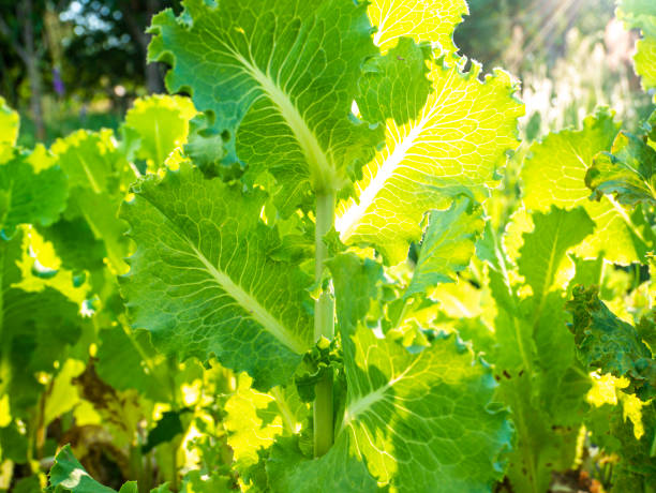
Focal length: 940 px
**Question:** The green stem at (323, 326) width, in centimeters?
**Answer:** 1.1 cm

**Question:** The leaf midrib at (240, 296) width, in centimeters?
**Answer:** 0.8 cm

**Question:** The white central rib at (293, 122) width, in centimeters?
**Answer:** 0.9 cm

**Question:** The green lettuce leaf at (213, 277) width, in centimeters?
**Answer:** 9.2 cm

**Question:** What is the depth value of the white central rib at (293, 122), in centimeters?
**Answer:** 51.4 cm

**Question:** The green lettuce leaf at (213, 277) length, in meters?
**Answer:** 0.138 m

